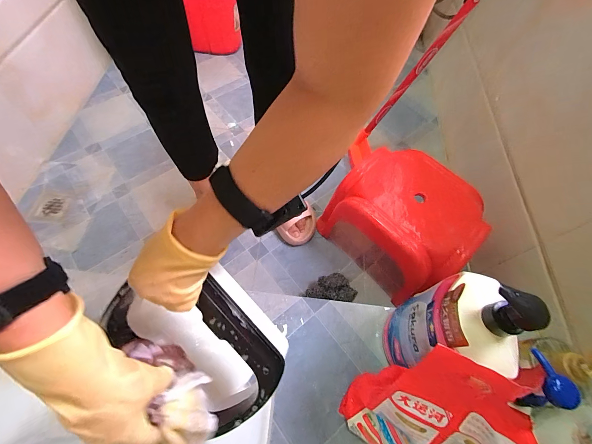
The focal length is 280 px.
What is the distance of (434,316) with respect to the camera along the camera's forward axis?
365mm

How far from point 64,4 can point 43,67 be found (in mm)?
213

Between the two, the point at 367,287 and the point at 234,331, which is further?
the point at 367,287

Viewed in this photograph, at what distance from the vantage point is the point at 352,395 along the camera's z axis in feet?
1.513

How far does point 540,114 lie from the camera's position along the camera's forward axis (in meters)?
0.650

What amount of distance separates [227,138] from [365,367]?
85.1 cm

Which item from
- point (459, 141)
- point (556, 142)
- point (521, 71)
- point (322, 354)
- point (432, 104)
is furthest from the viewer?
point (432, 104)

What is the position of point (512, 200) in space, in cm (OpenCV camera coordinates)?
(52.1, -5.3, 66.7)

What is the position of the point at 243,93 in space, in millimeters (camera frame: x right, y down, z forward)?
(-202, -495, 1068)

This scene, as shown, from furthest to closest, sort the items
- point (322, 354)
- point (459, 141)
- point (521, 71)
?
point (459, 141), point (521, 71), point (322, 354)

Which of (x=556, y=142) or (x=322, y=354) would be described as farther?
(x=556, y=142)

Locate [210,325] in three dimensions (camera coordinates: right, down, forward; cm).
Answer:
(-10.6, 12.7, 34.2)

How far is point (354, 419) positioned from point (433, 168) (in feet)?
1.830

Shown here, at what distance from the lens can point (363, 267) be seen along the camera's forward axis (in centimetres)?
78.7

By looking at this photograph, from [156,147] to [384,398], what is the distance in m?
0.949

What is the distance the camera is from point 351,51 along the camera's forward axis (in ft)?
0.549

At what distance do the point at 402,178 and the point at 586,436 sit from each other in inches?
19.76

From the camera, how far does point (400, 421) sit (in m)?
0.352

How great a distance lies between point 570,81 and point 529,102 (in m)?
0.091

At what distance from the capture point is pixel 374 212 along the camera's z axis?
627mm

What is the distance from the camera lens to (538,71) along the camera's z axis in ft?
2.169

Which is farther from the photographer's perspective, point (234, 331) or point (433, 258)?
point (433, 258)

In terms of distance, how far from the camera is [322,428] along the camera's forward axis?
1.536ft
